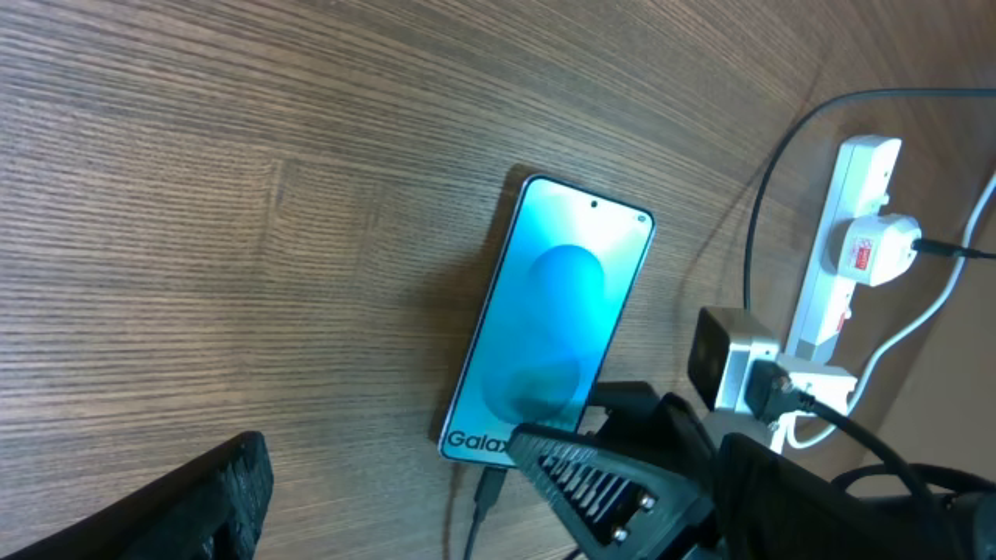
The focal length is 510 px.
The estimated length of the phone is 143 millimetres.
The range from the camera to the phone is 235 millimetres.
